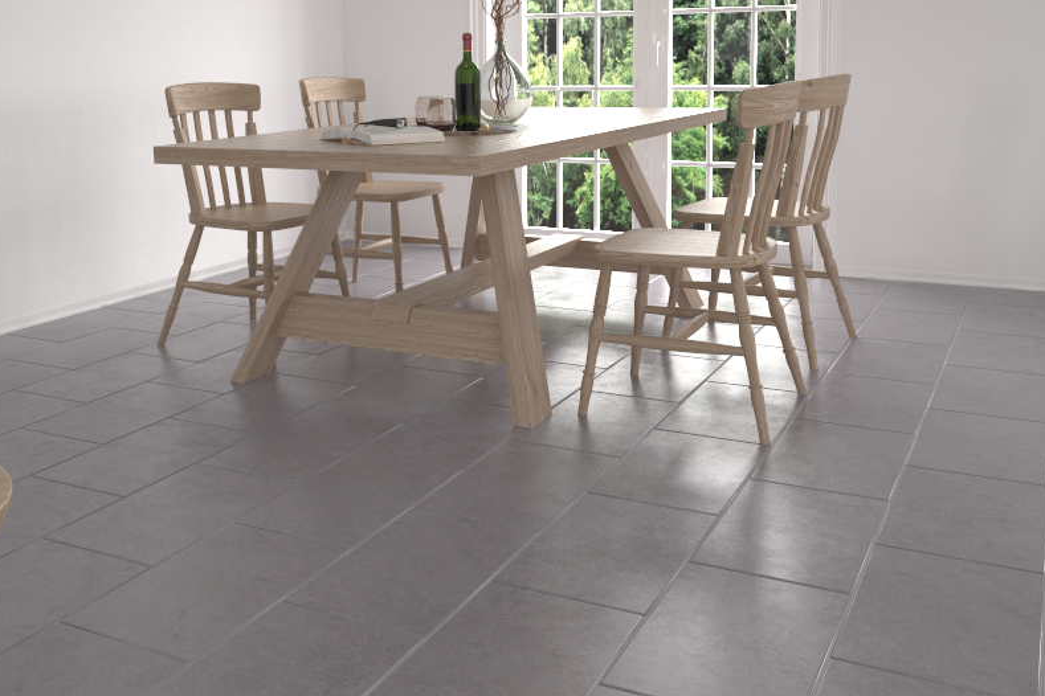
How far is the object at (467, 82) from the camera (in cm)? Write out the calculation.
Endpoints: (467, 32), (467, 131)
Real size: about 31.0 cm
Size in pixels = 131 - 32 = 99 px
Focal length: about 1170 px
Depth = focal length * real size / size in pixels = 1170 * 31.0 / 99 = 366.4 cm
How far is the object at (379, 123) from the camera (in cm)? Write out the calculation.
Endpoints: (356, 123), (407, 121)
Real size: about 14.2 cm
Size in pixels = sqrt((407 - 356)^2 + (123 - 121)^2) = 51 px
Depth = focal length * real size / size in pixels = 1170 * 14.2 / 51 = 325.8 cm
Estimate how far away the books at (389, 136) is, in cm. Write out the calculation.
Endpoints: (320, 133), (444, 137)
Real size: about 34.7 cm
Size in pixels = sqrt((444 - 320)^2 + (137 - 133)^2) = 124 px
Depth = focal length * real size / size in pixels = 1170 * 34.7 / 124 = 327.4 cm
